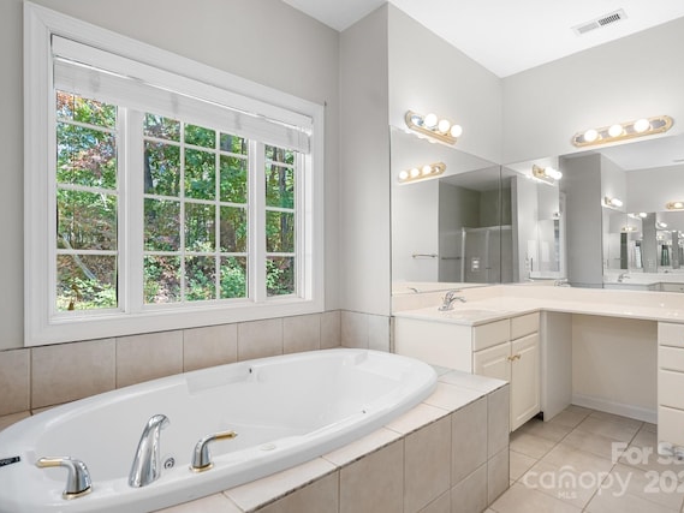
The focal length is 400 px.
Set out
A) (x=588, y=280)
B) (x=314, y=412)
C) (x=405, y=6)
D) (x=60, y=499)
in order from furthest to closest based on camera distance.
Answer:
(x=588, y=280), (x=405, y=6), (x=314, y=412), (x=60, y=499)

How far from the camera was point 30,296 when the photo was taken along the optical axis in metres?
1.66

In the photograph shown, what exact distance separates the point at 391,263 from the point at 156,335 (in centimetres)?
139

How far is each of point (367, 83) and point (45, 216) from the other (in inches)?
77.4

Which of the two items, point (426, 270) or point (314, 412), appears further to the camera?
point (426, 270)

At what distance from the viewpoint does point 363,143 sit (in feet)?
8.78

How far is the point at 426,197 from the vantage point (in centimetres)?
281

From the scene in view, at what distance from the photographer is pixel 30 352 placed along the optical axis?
5.47 feet

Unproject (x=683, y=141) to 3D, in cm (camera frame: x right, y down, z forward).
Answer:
(224, -76, 258)

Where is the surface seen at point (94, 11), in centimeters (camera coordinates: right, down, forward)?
(-111, -110, 182)

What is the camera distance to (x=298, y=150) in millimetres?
2605

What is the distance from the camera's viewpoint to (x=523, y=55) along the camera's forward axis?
315 centimetres

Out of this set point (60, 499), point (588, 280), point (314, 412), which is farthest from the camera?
point (588, 280)

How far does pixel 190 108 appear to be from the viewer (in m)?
2.13

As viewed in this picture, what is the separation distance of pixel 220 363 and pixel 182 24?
5.87ft

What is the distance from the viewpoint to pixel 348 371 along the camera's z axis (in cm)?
228

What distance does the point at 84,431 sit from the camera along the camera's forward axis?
4.83 ft

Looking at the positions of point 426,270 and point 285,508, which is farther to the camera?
point 426,270

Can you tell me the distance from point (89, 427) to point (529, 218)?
3.21m

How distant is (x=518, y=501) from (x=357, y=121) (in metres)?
2.35

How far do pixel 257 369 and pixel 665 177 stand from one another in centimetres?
292

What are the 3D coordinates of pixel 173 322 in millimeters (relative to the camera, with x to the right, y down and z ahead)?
(-848, 334, 2045)
